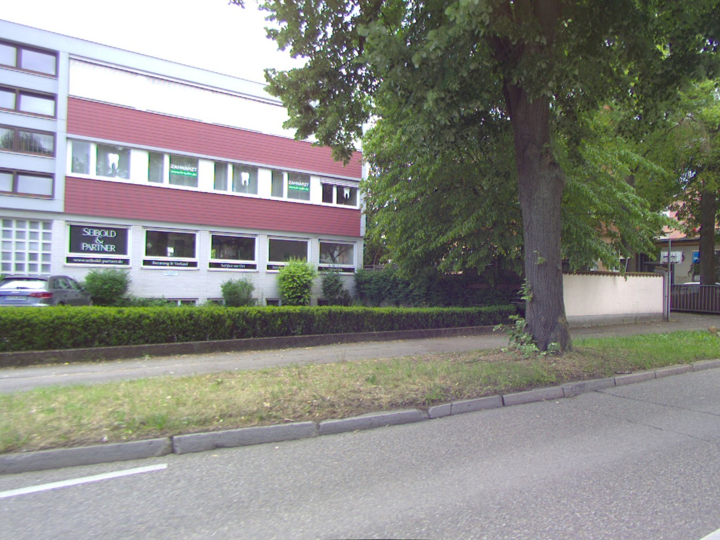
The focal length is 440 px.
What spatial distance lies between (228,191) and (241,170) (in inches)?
47.7

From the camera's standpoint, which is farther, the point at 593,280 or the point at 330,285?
the point at 330,285

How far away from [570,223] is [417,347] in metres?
6.65

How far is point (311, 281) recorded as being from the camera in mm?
22819

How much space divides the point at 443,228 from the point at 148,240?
635 inches

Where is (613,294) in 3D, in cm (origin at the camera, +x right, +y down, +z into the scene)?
(888, 83, 1503)

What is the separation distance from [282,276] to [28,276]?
9738 millimetres

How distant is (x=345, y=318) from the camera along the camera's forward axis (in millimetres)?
10589

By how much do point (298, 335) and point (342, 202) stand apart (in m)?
14.6

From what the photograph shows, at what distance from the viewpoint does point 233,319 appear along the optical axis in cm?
955

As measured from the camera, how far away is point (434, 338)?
31.6 ft

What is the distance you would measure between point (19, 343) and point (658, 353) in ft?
36.2

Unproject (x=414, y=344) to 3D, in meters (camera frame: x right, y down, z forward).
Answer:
(1.10, 1.45, 8.86)

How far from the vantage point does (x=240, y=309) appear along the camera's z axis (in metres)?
9.50

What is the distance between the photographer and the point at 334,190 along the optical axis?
923 inches

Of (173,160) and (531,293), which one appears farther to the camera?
(173,160)

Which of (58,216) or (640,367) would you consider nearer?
(640,367)

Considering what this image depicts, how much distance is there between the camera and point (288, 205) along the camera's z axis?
22.1 metres

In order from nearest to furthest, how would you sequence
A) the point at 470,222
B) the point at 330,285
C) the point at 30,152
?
1. the point at 470,222
2. the point at 30,152
3. the point at 330,285

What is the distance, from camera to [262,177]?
21.7 metres

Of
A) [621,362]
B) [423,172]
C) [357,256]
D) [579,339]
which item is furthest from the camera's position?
[357,256]

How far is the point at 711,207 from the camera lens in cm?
2041

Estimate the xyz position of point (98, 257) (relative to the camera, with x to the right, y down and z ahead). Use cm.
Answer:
(-1055, -51, 1859)
